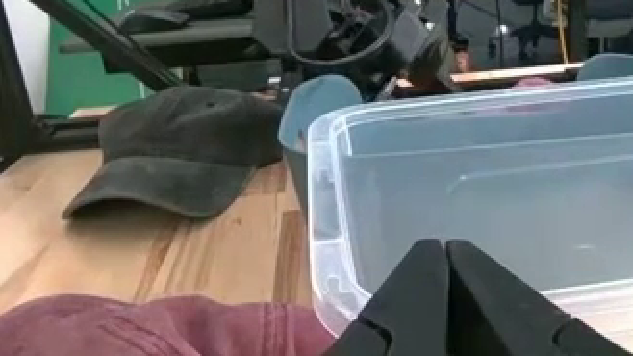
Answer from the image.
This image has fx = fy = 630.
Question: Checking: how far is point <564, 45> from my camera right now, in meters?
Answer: 2.781 meters

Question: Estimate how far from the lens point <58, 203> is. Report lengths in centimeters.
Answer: 62.6 centimeters

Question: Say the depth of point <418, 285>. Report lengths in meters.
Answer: 0.084 meters

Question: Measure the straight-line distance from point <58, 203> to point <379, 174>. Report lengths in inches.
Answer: 16.6 inches

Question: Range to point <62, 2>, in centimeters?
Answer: 71.4 centimeters

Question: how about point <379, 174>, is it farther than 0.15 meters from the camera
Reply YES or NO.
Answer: YES

